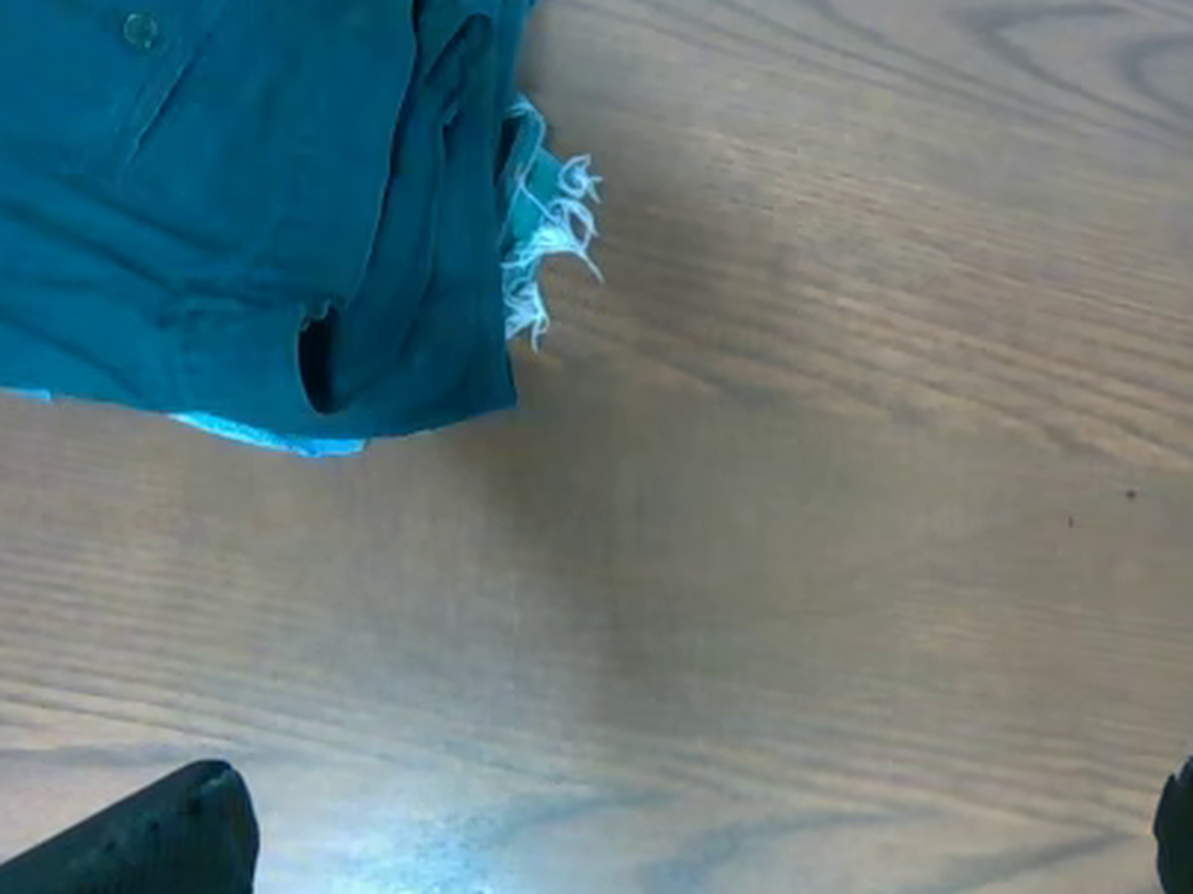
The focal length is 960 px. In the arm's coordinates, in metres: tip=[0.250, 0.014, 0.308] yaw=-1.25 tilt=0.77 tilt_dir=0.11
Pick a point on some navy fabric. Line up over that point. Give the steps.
Navy fabric: at (134, 193)
Spot straight below the gripper: (544, 769)
Gap right in the picture ≈ -0.167 m
Gap up in the picture ≈ 0.203 m
Picture right, in the arm's axes = (cos(yaw), sin(yaw)) = (cos(-1.25), sin(-1.25)) = (0.315, -0.949)
Picture up, in the arm's axes = (-sin(yaw), cos(yaw)) = (0.949, 0.315)
Move = gap right × picture right + gap up × picture up = -0.167 × (0.315, -0.949) + 0.203 × (0.949, 0.315) = (0.140, 0.222) m
Target = tip + move = (0.250, 0.014) + (0.140, 0.222) = (0.390, 0.236) m
Length of the move = √(0.140² + 0.222²) = 0.262 m
Lined up before moving (within 0.02 m)? 0.262 ≥ 0.02, so no
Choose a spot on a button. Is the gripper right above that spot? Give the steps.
Button: at (143, 28)
Spot straight below the gripper: (544, 769)
Gap right in the picture ≈ -0.176 m
Gap up in the picture ≈ 0.275 m
Picture right, in the arm's axes = (cos(yaw), sin(yaw)) = (cos(-1.25), sin(-1.25)) = (0.315, -0.949)
Picture up, in the arm's axes = (-sin(yaw), cos(yaw)) = (0.949, 0.315)
Move = gap right × picture right + gap up × picture up = -0.176 × (0.315, -0.949) + 0.275 × (0.949, 0.315) = (0.206, 0.254) m
Target = tip + move = (0.250, 0.014) + (0.206, 0.254) = (0.456, 0.268) m
Length of the move = √(0.206² + 0.254²) = 0.327 m
Lined up (within 0.02 m)? 0.327 ≥ 0.02, so no
